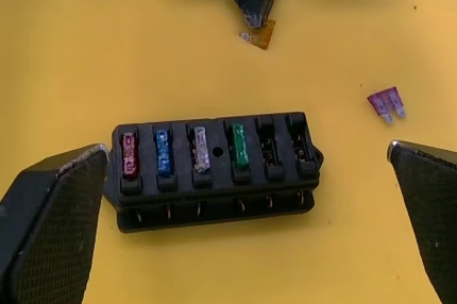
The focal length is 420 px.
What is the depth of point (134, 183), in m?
0.170
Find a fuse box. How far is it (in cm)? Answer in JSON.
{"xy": [213, 169], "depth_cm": 18.0}
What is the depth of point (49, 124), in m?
0.208
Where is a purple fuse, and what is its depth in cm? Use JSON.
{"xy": [388, 103], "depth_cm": 23.5}
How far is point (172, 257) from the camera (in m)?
0.188
